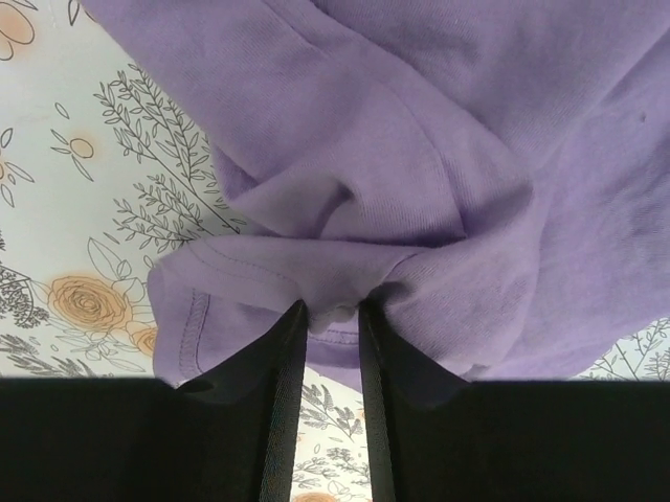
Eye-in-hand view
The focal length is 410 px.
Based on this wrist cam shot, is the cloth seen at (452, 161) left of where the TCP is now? nope
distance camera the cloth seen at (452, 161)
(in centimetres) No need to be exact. roughly 11 cm
